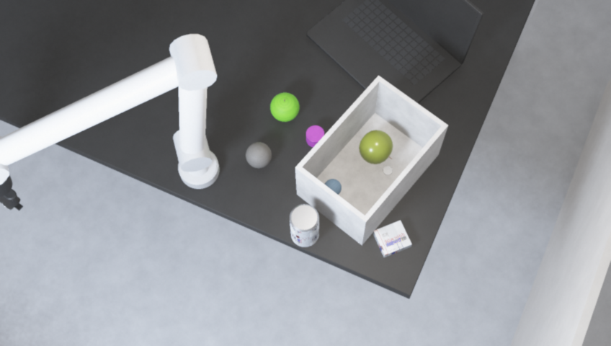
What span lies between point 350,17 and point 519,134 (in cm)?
98.7

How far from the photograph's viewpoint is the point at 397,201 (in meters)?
2.035

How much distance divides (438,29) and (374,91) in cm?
28.9

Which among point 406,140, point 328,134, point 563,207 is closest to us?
point 328,134

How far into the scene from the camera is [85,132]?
2.135 meters

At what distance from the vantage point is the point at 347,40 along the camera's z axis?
221.0cm

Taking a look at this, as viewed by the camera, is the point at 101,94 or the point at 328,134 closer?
the point at 101,94

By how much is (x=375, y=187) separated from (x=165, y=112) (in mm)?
560

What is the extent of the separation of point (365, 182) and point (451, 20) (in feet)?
1.475

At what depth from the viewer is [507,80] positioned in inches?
119.39

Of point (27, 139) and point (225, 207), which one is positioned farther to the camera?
point (225, 207)

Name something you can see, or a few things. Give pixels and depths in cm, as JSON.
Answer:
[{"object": "ball", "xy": [333, 185], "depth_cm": 202.5}, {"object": "box", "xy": [392, 238], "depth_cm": 199.9}]

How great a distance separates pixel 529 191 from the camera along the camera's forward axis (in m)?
2.875

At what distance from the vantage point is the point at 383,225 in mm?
2034

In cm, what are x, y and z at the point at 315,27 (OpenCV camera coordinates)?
(2.7, -37.9, 222.6)

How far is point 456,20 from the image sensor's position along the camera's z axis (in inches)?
81.95

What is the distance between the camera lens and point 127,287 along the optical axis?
2.771 meters

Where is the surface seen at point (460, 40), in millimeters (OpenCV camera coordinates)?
(382, -328, 2119)
